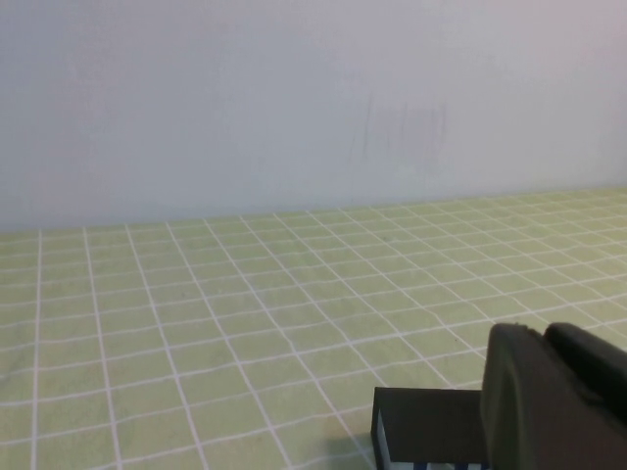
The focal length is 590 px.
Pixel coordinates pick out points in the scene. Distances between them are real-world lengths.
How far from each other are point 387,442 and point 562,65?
70.9cm

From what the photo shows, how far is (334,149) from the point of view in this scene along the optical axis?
0.776 m

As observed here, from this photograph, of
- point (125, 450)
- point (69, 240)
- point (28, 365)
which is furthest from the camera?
point (69, 240)

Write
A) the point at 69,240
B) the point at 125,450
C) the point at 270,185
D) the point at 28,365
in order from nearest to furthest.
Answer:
the point at 125,450 < the point at 28,365 < the point at 69,240 < the point at 270,185

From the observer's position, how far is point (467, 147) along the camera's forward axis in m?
0.848

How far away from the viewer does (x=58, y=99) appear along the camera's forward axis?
0.637 meters

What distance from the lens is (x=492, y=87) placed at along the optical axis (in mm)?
821

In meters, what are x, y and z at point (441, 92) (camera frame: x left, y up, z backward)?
(-0.176, 0.202, -0.797)

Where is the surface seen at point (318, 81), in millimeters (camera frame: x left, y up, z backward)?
(-11, 199, -731)

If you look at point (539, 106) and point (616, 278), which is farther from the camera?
point (539, 106)

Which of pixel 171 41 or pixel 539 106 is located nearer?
pixel 171 41

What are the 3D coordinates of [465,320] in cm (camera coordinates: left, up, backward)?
(-13.9, -6.9, -52.8)

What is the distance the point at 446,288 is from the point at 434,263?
0.061 meters

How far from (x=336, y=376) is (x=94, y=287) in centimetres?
26.2

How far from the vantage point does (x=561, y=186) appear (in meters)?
0.935

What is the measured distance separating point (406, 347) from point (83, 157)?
423 millimetres

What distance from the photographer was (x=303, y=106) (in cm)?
73.6

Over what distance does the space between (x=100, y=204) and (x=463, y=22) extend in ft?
1.666

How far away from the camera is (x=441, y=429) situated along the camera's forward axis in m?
0.333

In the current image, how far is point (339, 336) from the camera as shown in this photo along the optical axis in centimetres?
49.6

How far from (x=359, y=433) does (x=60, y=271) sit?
0.363m

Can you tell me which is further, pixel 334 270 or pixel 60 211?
pixel 60 211

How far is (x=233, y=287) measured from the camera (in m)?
0.575
